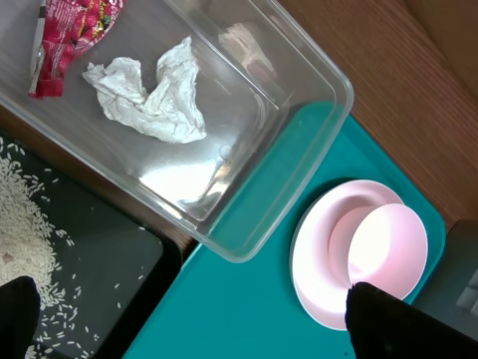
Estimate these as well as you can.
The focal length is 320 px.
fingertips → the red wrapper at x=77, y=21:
26.9 cm
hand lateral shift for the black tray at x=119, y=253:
7.7 cm to the left
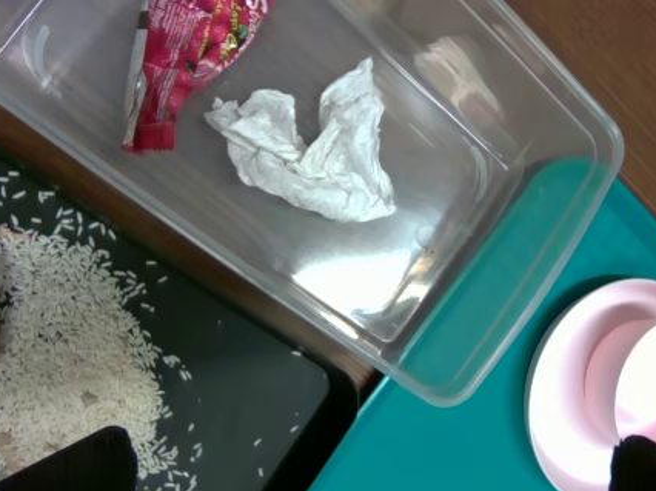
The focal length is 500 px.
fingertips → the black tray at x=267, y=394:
24.9 cm
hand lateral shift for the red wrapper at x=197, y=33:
10.0 cm to the left
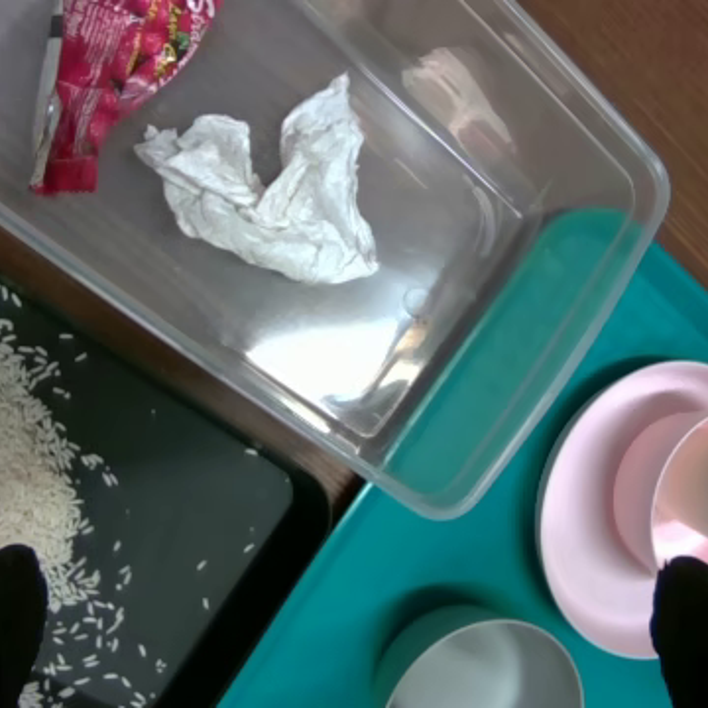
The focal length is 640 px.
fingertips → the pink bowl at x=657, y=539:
32.9 cm
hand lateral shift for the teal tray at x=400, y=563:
2.7 cm to the right
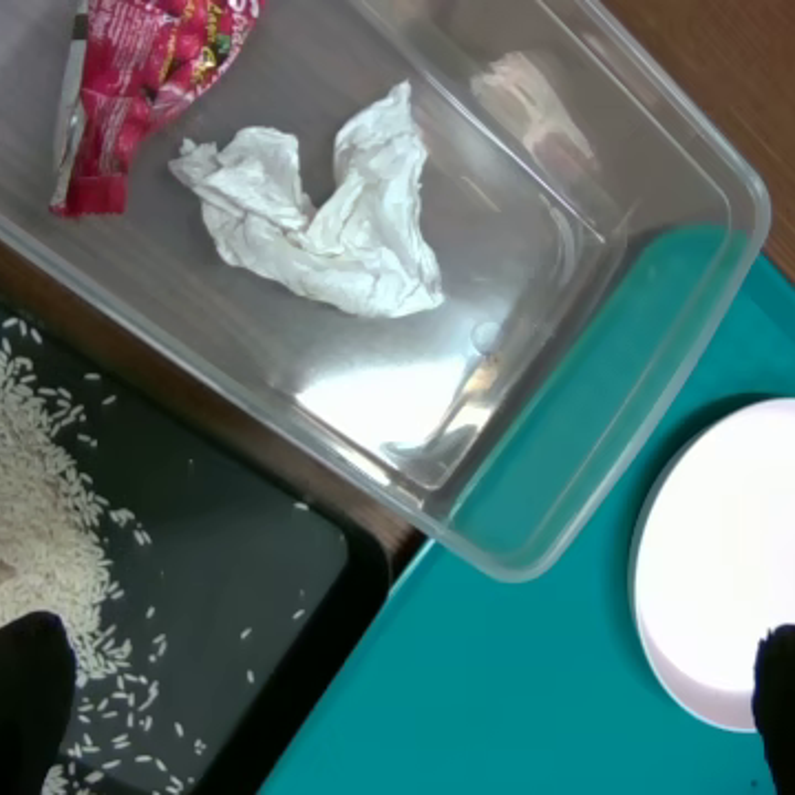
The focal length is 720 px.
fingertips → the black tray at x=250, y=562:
24.9 cm
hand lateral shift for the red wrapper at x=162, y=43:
10.0 cm to the left
